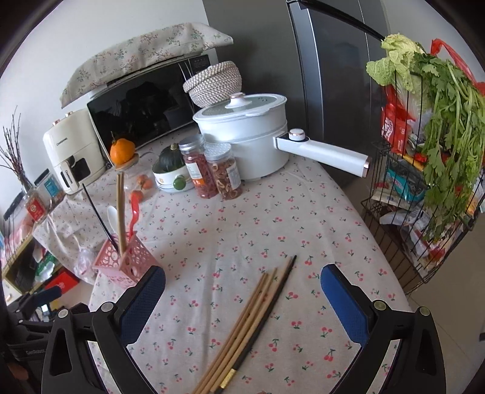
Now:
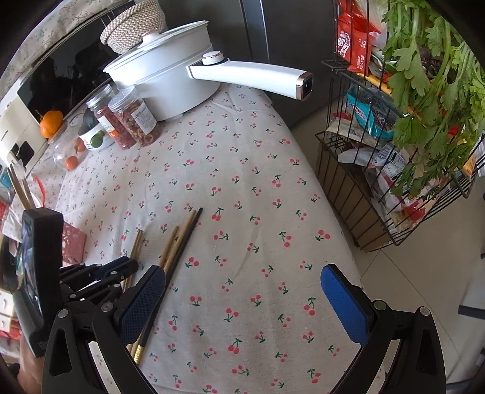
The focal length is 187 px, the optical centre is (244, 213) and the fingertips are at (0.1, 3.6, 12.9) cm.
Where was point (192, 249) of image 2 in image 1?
[291, 285]
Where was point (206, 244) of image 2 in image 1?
[302, 282]
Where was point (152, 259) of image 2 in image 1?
[251, 294]
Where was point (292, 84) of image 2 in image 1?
[360, 166]
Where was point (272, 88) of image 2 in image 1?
[342, 167]
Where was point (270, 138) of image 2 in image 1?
[338, 206]
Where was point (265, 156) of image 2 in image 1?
[338, 219]
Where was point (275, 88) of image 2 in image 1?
[345, 167]
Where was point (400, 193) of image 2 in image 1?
[427, 240]
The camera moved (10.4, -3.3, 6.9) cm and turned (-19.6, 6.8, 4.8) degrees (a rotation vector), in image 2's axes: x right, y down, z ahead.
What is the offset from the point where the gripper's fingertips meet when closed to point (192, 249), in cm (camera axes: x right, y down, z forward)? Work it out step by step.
In image 1: (291, 285)
Lens distortion: too large to triangulate
Depth by eye: about 21.4 cm
Right of the camera: about -6.2 cm
Down from the camera: about 4.3 cm
Offset = (right, down, depth) - fingertips = (-6.2, 4.3, 21.4) - (0.1, 3.6, 12.9) = (-6.3, 0.7, 8.5) cm
Between the fingers? no
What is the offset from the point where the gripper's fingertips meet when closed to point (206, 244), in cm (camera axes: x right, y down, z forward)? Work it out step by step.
In image 1: (302, 282)
Lens distortion: too large to triangulate
Depth by eye: about 21.3 cm
Right of the camera = (x - centre x) * depth / focal length = (206 - 244) * 21.3 / 187 = -4.3 cm
Down from the camera = (y - centre y) * depth / focal length = (244 - 213) * 21.3 / 187 = 3.5 cm
Offset = (right, down, depth) - fingertips = (-4.3, 3.5, 21.3) - (0.1, 3.6, 12.9) = (-4.4, -0.1, 8.4) cm
Between the fingers? no
